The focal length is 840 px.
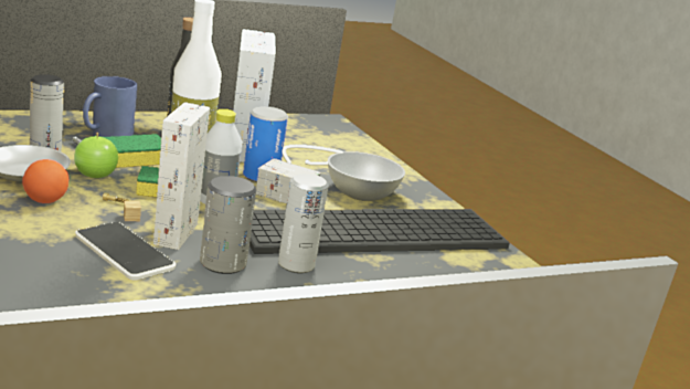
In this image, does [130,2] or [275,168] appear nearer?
[275,168]

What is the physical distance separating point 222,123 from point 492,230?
0.479 meters

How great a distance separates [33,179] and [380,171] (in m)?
0.614

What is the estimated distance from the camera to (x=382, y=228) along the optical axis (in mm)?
1331

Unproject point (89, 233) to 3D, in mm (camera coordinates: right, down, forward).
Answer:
(-361, 55, 1166)

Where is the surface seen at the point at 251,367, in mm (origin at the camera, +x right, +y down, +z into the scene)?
(-99, 182, 874)

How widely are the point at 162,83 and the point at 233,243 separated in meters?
0.779

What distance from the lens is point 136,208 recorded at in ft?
4.060

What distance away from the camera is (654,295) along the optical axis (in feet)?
3.684

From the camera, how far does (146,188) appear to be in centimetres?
132.8

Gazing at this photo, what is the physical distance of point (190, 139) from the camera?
112.8 centimetres

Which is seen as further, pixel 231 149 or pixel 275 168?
pixel 275 168

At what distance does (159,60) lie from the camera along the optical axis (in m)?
1.771

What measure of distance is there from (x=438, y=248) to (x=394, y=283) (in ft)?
1.334

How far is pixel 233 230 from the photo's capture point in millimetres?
1113

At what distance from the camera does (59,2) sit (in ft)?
5.361

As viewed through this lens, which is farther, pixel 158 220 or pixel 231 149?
pixel 231 149
